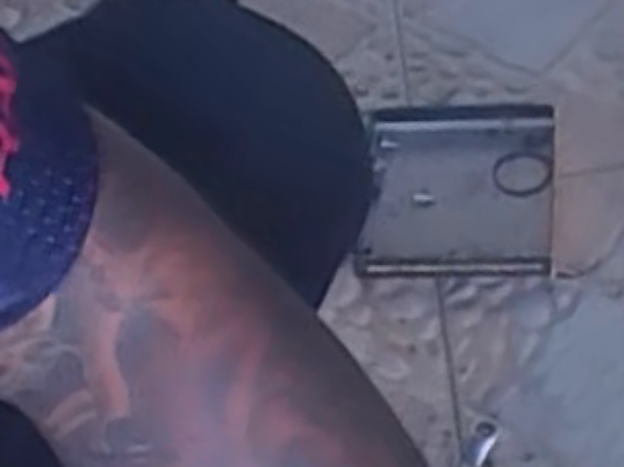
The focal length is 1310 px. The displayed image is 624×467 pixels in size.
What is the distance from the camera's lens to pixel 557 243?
34.98 inches

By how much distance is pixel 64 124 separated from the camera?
360 millimetres

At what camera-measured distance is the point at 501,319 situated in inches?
34.84

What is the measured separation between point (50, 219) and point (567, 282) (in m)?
0.583

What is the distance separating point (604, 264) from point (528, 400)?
11.0cm

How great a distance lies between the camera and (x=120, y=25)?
497mm

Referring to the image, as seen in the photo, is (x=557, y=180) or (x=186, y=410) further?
(x=557, y=180)

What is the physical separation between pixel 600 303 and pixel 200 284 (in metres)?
0.548

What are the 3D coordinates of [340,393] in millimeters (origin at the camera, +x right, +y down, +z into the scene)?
(8, 46, 373)

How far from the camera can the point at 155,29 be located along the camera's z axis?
49.4 centimetres

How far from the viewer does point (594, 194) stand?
92.1 cm

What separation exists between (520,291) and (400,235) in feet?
0.310

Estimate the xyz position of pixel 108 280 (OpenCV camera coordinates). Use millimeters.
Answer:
(-55, 13, 360)

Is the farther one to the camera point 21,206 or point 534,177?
point 534,177

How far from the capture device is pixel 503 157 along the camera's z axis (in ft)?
3.164

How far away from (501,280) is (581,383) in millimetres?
93

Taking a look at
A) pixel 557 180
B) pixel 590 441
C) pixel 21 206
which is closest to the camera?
pixel 21 206

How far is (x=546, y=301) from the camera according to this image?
87.7cm

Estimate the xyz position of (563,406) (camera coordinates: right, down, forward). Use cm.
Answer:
(16.3, 11.2, 83.8)

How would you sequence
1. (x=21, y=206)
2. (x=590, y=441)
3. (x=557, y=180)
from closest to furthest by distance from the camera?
(x=21, y=206)
(x=590, y=441)
(x=557, y=180)

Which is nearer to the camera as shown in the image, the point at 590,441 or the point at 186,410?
the point at 186,410

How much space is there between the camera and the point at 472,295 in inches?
35.33

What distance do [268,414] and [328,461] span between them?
2.1 cm
